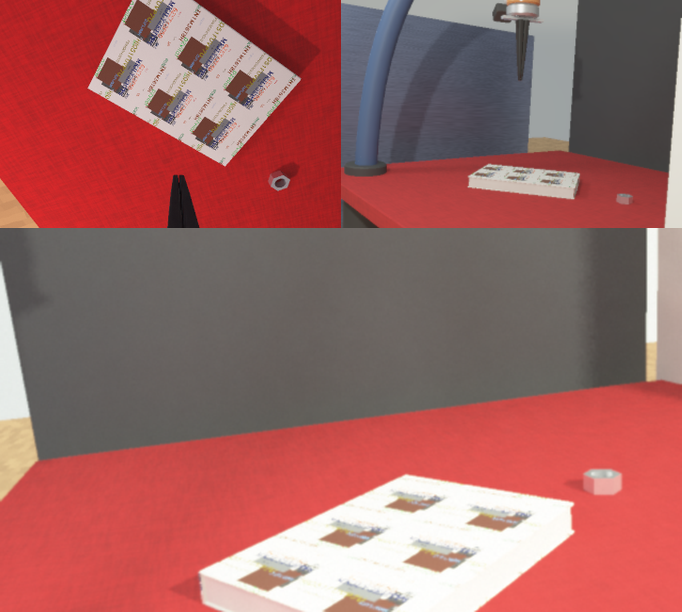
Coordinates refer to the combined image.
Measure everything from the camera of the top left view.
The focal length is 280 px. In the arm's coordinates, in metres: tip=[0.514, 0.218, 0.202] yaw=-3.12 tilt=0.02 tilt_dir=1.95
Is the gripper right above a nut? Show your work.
Nut: at (280, 184)
Going straight down, the gripper lands at: (169, 85)
Error right in the image: about 0.177 m
Error up in the image: about -0.159 m
Image right, in the arm's axes = (cos(yaw), sin(yaw)) = (cos(-3.12), sin(-3.12)) = (-1.000, -0.022)
Image up, in the arm's axes = (-sin(yaw), cos(yaw)) = (0.022, -1.000)
Move = error right * image right + error up * image up = 0.177 * (-1.000, -0.022) + (-0.159) * (0.022, -1.000) = (-0.180, 0.155) m
Target = tip + move = (0.514, 0.218) + (-0.180, 0.155) = (0.334, 0.373) m
Distance to move = sqrt((-0.180)^2 + 0.155^2) = 0.238 m
Lined up (within 0.02 m)? 0.238 >= 0.02, so no
